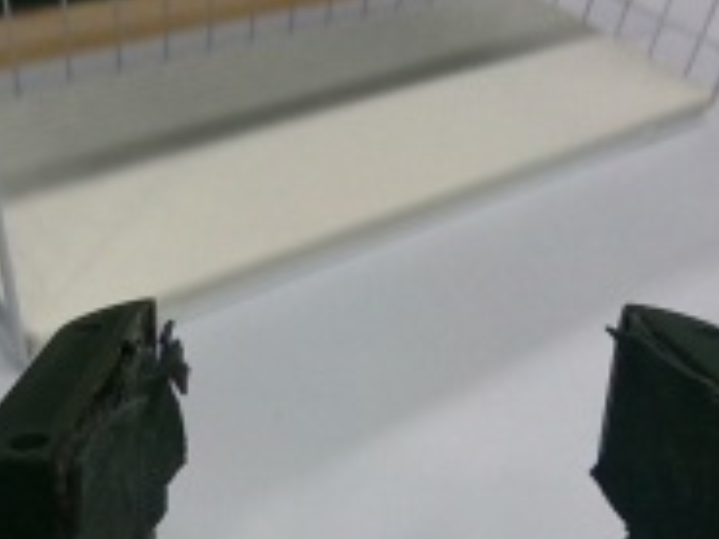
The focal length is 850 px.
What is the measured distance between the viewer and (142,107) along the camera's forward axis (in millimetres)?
399

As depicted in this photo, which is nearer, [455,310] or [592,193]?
[455,310]

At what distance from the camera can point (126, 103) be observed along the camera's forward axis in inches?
15.72

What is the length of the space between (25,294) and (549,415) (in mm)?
192

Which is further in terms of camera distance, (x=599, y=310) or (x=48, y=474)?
(x=599, y=310)

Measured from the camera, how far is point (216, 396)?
290 millimetres

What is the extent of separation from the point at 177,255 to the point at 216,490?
0.332ft

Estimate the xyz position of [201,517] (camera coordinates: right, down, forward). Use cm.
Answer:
(-4.9, 7.6, 25.2)

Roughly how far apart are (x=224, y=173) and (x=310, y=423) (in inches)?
5.17

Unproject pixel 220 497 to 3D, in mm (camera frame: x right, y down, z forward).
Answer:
(-44, 72, 259)

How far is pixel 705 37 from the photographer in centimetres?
57.0

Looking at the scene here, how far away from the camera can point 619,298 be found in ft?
1.188

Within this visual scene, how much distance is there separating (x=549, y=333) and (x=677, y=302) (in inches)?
2.58

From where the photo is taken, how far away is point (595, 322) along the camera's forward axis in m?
0.348

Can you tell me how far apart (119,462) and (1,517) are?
0.015 meters

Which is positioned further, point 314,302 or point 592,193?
point 592,193

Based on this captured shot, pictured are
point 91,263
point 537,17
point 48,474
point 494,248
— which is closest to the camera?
point 48,474

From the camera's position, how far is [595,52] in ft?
1.664

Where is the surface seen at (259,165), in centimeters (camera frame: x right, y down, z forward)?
(-4.4, -4.5, 37.6)

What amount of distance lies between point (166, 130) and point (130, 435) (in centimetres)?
31.8

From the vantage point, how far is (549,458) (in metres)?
0.290

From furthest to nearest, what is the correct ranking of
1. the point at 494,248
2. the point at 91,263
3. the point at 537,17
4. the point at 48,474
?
1. the point at 537,17
2. the point at 494,248
3. the point at 91,263
4. the point at 48,474

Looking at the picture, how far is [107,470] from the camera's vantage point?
0.256 feet
